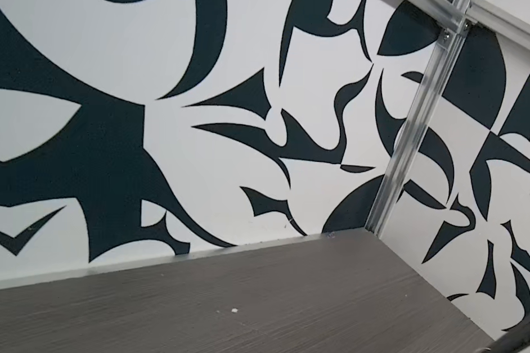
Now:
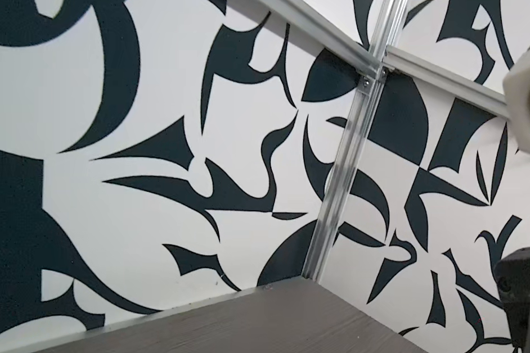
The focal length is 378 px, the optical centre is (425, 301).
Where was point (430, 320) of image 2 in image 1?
[480, 289]
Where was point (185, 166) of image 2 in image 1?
[263, 116]
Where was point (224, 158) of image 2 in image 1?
[298, 109]
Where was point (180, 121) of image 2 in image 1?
[260, 72]
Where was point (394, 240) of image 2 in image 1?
[455, 205]
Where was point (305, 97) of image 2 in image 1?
[381, 51]
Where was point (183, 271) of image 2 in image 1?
[257, 212]
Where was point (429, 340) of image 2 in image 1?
[476, 309]
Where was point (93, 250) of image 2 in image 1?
[182, 187]
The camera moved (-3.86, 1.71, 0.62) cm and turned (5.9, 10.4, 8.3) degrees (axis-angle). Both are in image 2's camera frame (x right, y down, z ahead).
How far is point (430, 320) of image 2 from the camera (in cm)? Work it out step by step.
Same point in image 1: (480, 289)
Lens distortion: small
With the camera's turn undone = (480, 289) rotated by (-5.9, -10.4, -8.3) degrees = (412, 325)
Parallax in x = 412 − 430 = -18 px
Pixels from centre = 412 − 425 = -13 px
Depth = (focal length × move right − pixels from centre × move ahead) / parallax = (378 × (-3.86) − (-13) × 0.62) / (-18) = (-1459.08 − (-8.06)) / (-18) = -1451.02 / (-18) = 80.6 cm
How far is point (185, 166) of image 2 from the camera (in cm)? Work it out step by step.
Same point in image 1: (263, 116)
Lens distortion: small, but non-square pixels can throw off triangulation
Estimated depth ≈ 49.7 cm
